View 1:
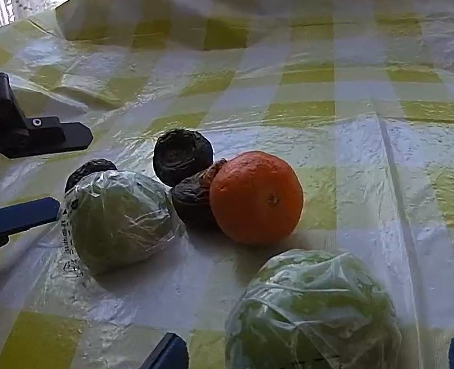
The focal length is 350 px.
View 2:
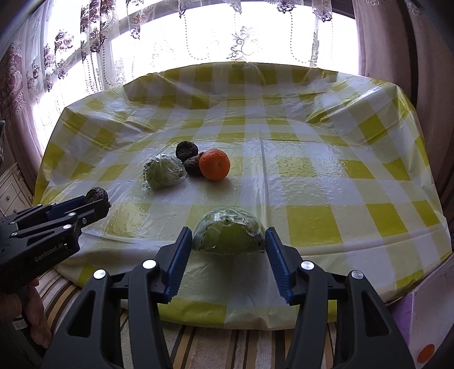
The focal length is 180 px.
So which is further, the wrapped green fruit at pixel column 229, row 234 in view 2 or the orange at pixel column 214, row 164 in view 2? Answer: The orange.
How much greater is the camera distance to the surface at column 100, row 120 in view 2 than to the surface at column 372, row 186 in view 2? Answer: 162 mm.
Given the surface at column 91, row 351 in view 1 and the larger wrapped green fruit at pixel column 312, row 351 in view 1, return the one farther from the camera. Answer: The surface at column 91, row 351 in view 1.
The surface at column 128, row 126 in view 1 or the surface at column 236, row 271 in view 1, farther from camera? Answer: The surface at column 128, row 126 in view 1.
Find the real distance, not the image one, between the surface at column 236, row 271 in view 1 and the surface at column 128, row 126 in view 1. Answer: 242 mm.
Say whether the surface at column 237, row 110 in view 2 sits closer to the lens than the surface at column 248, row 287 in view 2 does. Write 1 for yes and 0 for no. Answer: 0
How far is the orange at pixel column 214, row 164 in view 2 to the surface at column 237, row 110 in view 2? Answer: 327 mm.
